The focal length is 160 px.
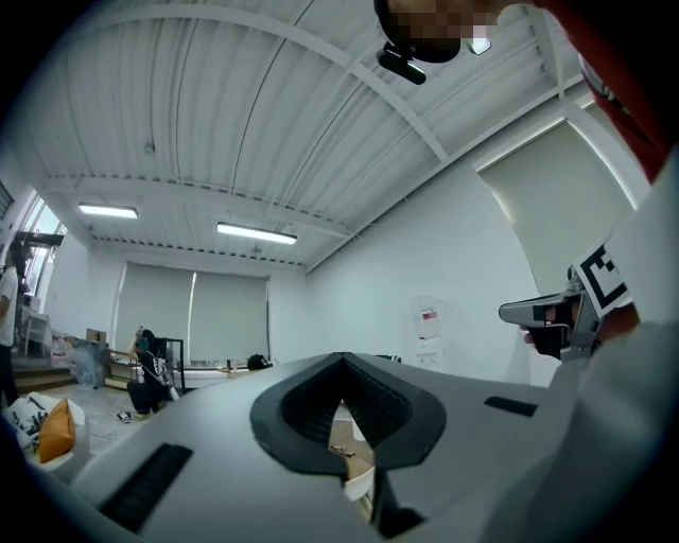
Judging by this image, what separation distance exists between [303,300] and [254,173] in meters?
3.093

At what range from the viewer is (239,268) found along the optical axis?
3.293 meters

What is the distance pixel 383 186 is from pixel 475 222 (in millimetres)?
1290

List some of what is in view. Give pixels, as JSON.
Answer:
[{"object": "table", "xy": [352, 455]}]

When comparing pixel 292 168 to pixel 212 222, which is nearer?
pixel 292 168

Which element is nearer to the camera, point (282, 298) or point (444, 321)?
point (444, 321)

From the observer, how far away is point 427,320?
4.887 feet

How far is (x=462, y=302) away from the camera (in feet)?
4.744

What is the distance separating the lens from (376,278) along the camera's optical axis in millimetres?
2459

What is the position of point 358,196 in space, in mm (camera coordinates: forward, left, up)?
(2236, -259, 1117)

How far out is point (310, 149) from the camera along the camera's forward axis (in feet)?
4.760

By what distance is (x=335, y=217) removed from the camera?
2.628 metres

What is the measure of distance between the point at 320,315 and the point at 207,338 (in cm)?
251.7

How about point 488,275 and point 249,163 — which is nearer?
point 488,275

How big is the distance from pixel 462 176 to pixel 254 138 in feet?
7.706

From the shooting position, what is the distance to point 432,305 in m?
1.530

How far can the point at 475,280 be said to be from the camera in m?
1.358

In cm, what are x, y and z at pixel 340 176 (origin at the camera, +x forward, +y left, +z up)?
(186.8, 0.7, 122.0)
